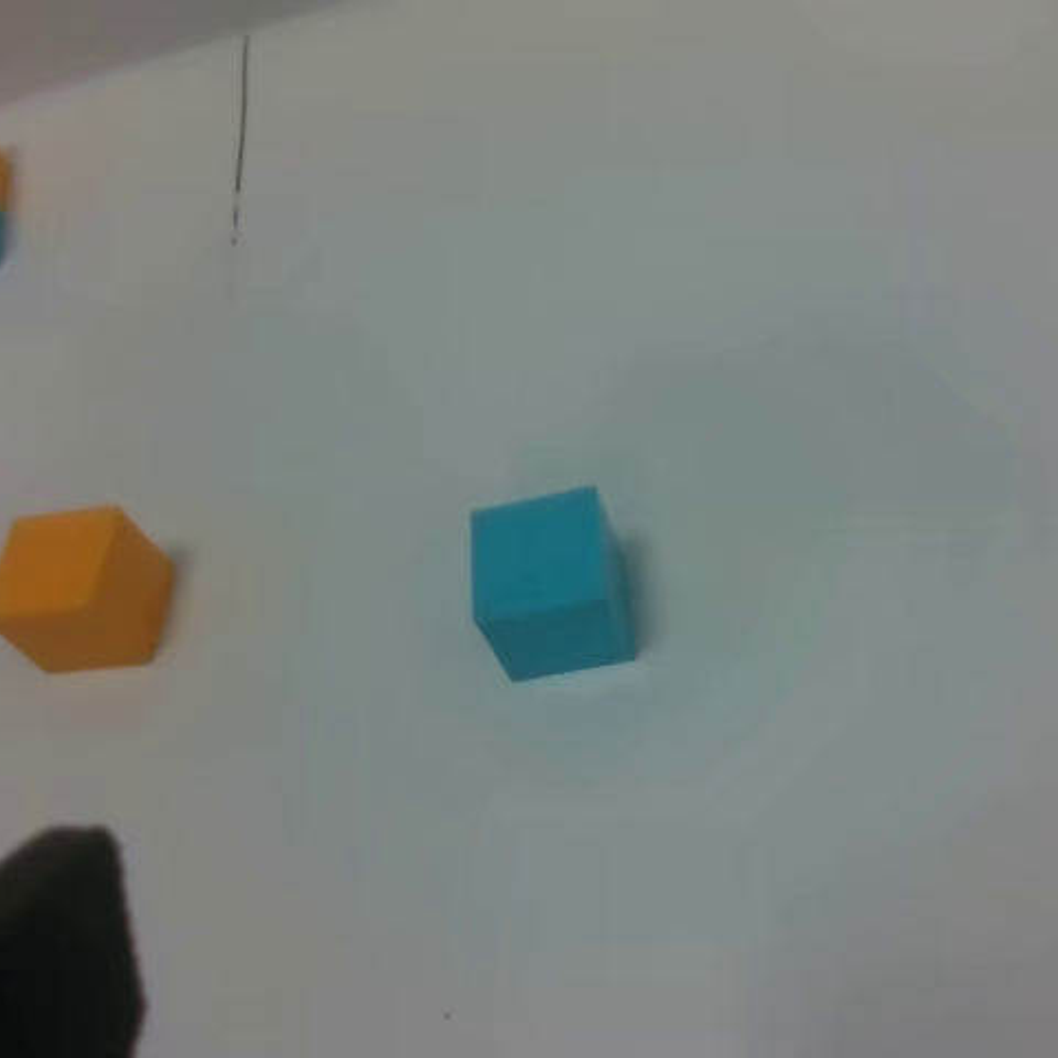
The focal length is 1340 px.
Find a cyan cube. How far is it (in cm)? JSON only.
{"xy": [554, 578], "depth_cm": 36.6}
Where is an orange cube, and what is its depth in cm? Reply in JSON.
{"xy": [76, 587], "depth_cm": 41.7}
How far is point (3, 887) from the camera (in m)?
0.10
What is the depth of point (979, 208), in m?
0.47
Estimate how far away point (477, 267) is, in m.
0.51
